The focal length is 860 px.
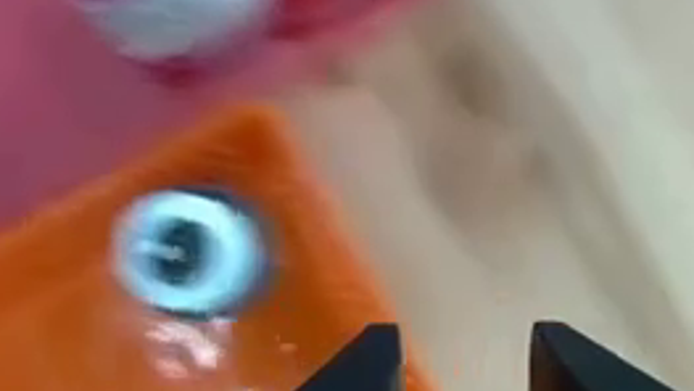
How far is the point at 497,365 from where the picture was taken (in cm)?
29.3

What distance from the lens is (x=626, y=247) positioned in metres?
0.296

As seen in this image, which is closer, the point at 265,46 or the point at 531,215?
the point at 265,46

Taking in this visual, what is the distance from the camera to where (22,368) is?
0.959 feet

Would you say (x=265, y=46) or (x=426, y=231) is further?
(x=426, y=231)

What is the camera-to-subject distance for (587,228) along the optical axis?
297 millimetres

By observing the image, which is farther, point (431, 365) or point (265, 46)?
point (431, 365)

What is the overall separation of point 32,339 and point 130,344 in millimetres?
32

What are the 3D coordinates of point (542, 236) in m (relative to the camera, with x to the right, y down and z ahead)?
(0.068, 0.014, 0.297)

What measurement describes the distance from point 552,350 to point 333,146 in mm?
209

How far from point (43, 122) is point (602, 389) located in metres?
0.256

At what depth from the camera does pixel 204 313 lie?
0.204m

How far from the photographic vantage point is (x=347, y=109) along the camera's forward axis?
30.1 cm

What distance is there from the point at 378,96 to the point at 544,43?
62mm

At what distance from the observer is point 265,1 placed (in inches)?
8.55

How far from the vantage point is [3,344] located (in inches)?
11.52

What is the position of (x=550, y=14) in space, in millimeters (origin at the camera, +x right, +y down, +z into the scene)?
(72, -64, 303)

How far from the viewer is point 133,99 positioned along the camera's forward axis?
30.1 cm

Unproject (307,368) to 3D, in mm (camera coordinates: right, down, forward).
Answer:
(-13, 59, 291)

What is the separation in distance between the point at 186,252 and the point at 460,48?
0.472 ft

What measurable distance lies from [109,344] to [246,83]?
0.103 meters
